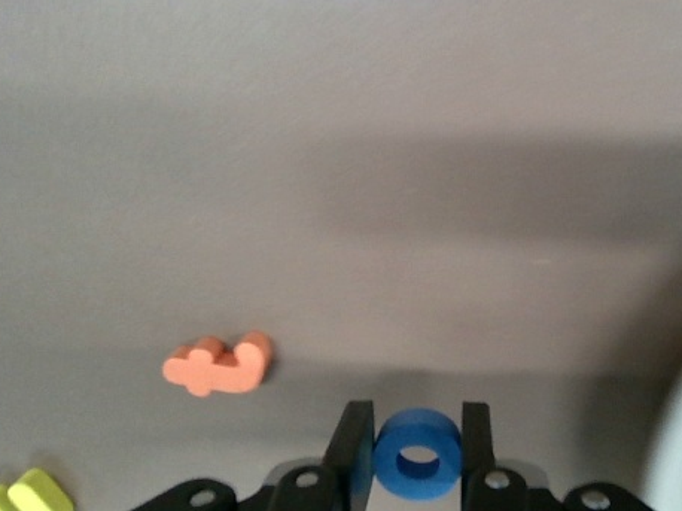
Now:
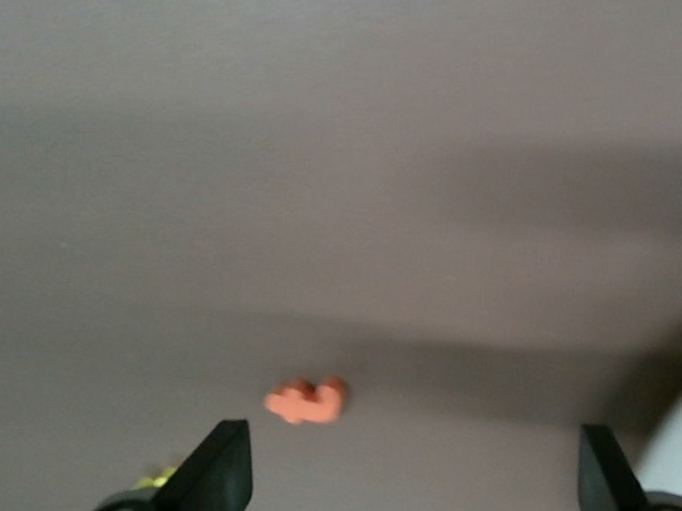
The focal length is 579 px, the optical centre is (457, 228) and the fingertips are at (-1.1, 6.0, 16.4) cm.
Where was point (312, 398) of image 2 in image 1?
[226, 361]
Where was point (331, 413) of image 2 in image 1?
[250, 379]
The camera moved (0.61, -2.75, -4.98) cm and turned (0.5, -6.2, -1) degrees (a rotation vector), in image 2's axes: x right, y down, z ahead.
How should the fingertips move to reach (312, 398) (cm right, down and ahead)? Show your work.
Same point in image 1: (226, 361)
Lens distortion: small
Without the rotation = (226, 361) rotated by (-0.5, 6.2, 1) degrees = (293, 358)
Shift in y = 358 - 398 = -40 px
Pixels from centre = 358 - 228 = 130 px
Depth = (focal length * move down - pixels from centre * move ahead) / shift = (579 * (-2.75) - 130 * (-4.98)) / (-40) = (-1592.25 - (-647.4)) / (-40) = -944.85 / (-40) = 23.6 cm
Right of the camera = (x - centre x) * depth / focal length = (312 - 457) * 23.6 / 579 = -5.9 cm
Down from the camera = (y - centre y) * depth / focal length = (398 - 228) * 23.6 / 579 = 6.9 cm
From the fingertips = (right, down, depth) - fingertips = (-5.9, 6.9, 23.6) - (-1.1, 6.0, 16.4) = (-4.8, 0.9, 7.2) cm
Would closing now pinch that exact spot? no
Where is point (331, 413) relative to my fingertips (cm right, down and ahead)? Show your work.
Same point in image 1: (250, 379)
Lens distortion: small
Without the rotation = (250, 379) rotated by (-0.5, 6.2, 1) degrees = (315, 376)
Shift in y = 376 - 413 = -37 px
Pixels from centre = 376 - 228 = 148 px
Depth = (focal length * move down - pixels from centre * move ahead) / shift = (579 * (-2.75) - 148 * (-4.98)) / (-37) = (-1592.25 - (-737.04)) / (-37) = -855.21 / (-37) = 23.1 cm
Right of the camera = (x - centre x) * depth / focal length = (331 - 457) * 23.1 / 579 = -5.0 cm
Down from the camera = (y - centre y) * depth / focal length = (413 - 228) * 23.1 / 579 = 7.4 cm
From the fingertips = (right, down, depth) - fingertips = (-5.0, 7.4, 23.1) - (-1.1, 6.0, 16.4) = (-3.9, 1.4, 6.7) cm
Would closing now pinch that exact spot? no
